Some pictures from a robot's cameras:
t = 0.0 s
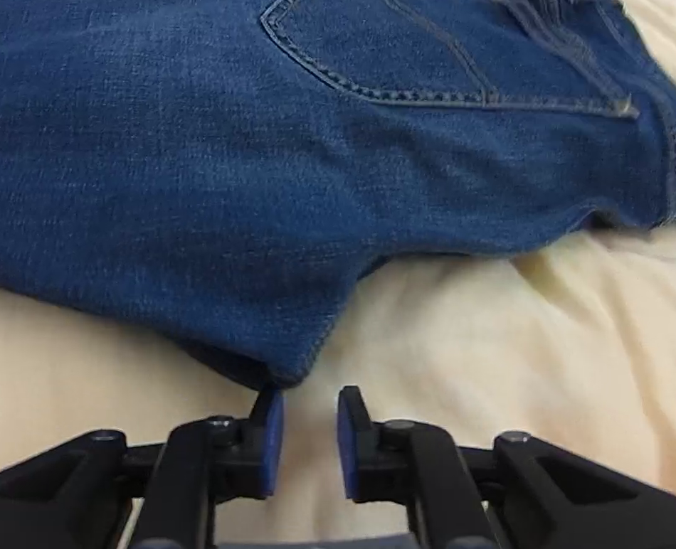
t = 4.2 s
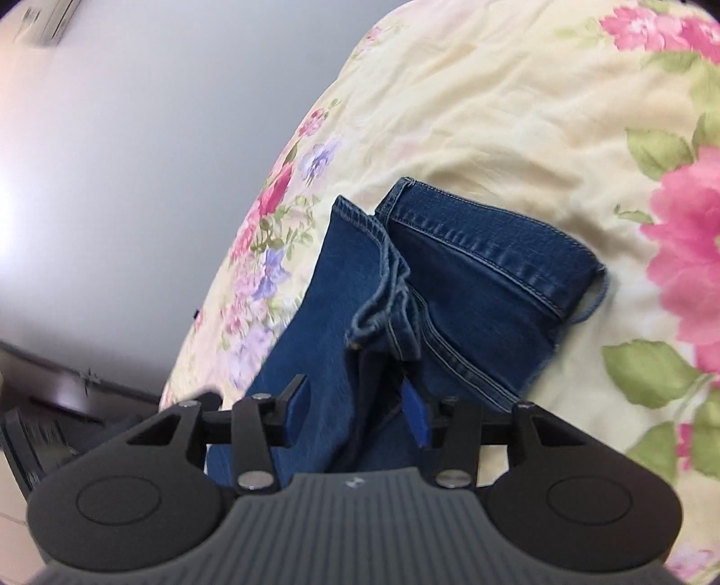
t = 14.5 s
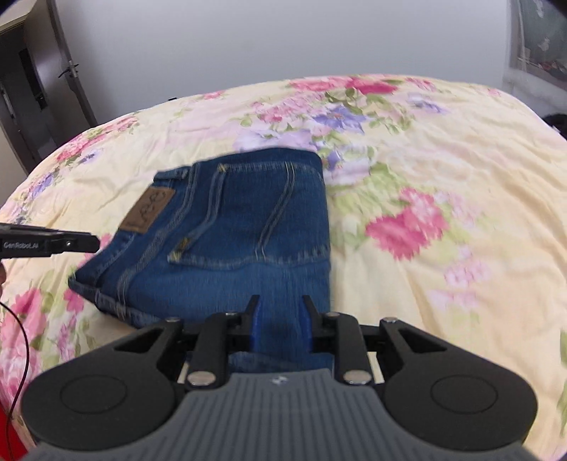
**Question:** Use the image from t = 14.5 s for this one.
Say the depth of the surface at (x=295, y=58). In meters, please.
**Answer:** 1.432 m

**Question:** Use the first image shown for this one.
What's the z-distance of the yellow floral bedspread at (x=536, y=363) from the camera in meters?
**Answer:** 0.188 m

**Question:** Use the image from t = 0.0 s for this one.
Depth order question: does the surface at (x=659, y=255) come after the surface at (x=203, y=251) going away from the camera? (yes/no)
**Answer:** yes

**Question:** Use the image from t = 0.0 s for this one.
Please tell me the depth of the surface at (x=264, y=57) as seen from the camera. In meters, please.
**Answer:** 0.200 m

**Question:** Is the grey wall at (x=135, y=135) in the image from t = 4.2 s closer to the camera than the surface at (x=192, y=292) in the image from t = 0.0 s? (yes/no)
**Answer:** no

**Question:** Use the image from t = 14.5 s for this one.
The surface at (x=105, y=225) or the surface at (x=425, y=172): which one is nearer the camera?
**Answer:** the surface at (x=425, y=172)

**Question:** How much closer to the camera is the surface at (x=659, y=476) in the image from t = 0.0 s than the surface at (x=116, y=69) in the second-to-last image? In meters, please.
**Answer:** 0.858 m

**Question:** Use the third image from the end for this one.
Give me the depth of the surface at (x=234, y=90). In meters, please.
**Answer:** 0.184 m

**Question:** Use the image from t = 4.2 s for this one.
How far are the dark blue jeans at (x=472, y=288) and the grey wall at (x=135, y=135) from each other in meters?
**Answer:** 1.854 m

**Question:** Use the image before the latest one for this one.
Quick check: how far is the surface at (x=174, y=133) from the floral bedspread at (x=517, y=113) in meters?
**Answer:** 1.725 m

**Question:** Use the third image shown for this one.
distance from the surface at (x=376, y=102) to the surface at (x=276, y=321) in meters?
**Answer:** 0.468 m

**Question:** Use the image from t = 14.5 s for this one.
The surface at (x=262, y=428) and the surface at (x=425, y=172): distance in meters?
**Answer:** 0.354 m

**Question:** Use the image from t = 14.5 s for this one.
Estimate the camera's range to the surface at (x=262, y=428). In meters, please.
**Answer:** 0.041 m

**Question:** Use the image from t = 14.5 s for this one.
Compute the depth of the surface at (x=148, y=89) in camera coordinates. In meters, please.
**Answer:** 1.755 m

